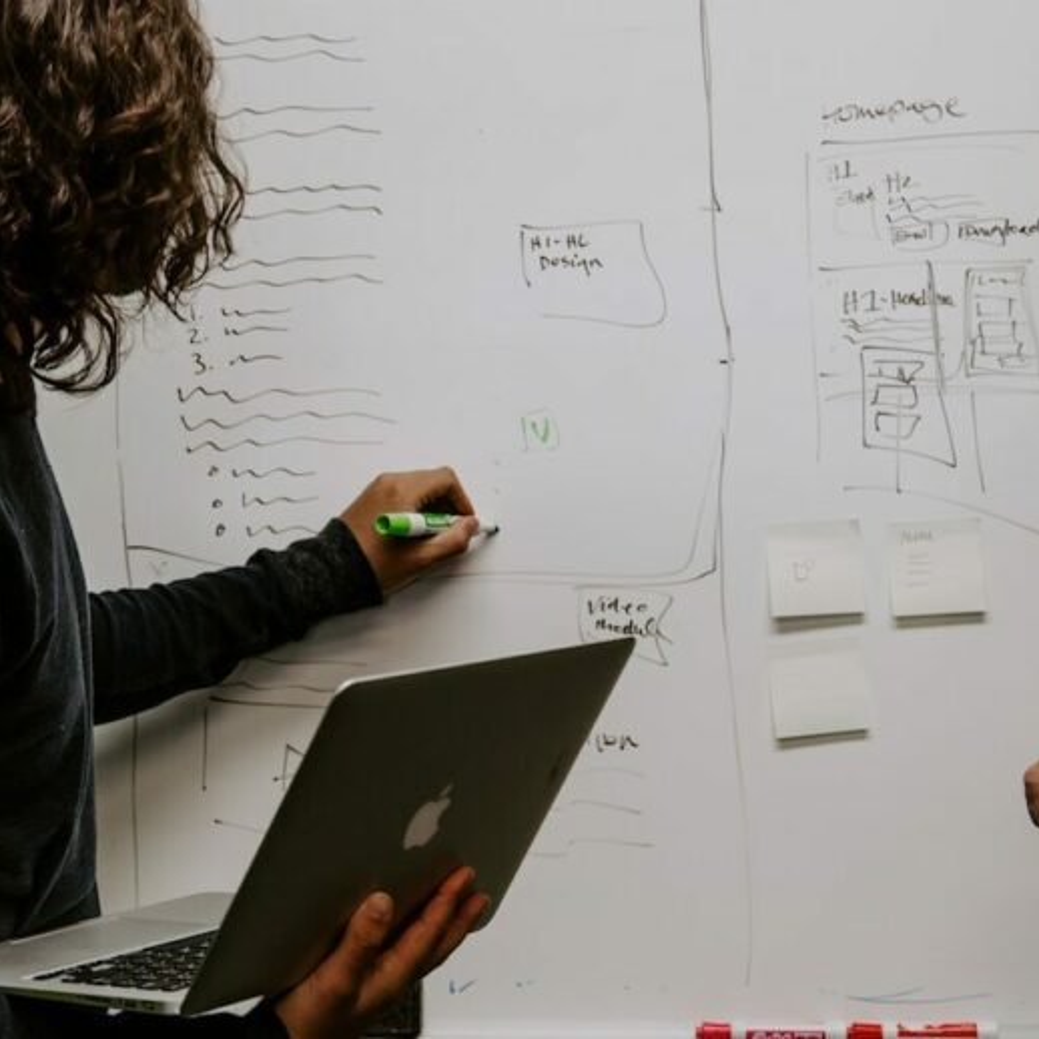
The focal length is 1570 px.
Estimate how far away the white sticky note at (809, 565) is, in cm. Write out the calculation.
Edge pixels: (815, 523), (815, 618)
Real size ≈ 9.4 cm
Size in the image = 618 - 523 = 95 px
Distance from the camera = focal length * real size / size in the image = 1570 * 9.4 / 95 = 155.3 cm
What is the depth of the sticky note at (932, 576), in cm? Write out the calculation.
Edge pixels: (938, 521), (938, 618)
Real size ≈ 9.4 cm
Size in the image = 618 - 521 = 97 px
Distance from the camera = focal length * real size / size in the image = 1570 * 9.4 / 97 = 152.1 cm
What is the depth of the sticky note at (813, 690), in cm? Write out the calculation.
Edge pixels: (769, 696), (870, 696)
Real size ≈ 9.9 cm
Size in the image = 870 - 769 = 101 px
Distance from the camera = focal length * real size / size in the image = 1570 * 9.9 / 101 = 153.9 cm
